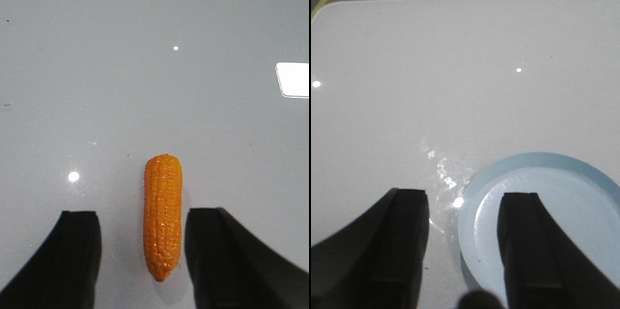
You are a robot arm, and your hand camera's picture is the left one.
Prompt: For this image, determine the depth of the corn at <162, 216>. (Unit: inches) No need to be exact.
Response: 13 in

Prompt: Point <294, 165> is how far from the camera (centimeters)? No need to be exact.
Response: 41 cm

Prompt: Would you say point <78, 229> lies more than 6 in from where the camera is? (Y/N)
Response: N

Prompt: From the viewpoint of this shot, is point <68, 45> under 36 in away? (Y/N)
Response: Y

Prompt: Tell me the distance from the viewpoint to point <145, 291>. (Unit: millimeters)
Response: 320 mm

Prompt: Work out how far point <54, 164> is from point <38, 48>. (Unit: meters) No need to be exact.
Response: 0.24 m

